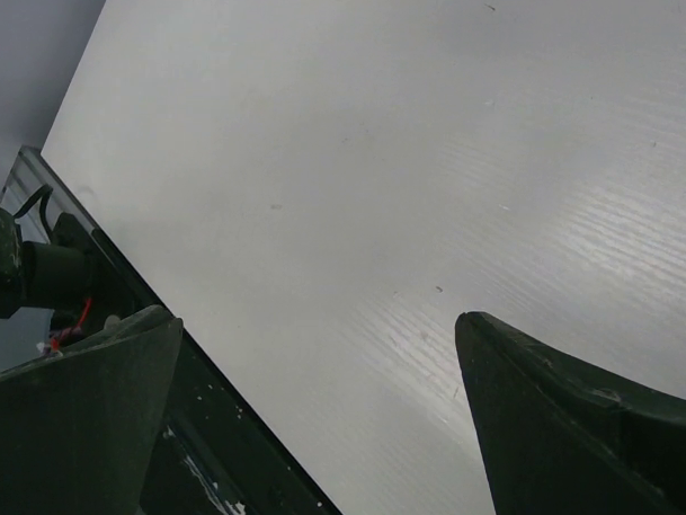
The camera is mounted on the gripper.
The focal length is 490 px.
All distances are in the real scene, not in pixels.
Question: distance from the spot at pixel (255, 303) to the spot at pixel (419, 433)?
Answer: ~15.1 cm.

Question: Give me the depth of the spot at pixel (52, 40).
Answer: ~60.8 cm.

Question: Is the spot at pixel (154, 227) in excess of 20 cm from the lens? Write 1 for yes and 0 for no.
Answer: 1

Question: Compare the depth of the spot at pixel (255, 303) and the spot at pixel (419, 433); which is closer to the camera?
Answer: The spot at pixel (419, 433).

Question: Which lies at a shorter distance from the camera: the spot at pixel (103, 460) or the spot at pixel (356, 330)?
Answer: The spot at pixel (103, 460).

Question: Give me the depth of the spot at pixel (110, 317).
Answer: ~44.7 cm.

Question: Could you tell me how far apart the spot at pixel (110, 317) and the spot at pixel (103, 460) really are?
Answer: ~38.8 cm.

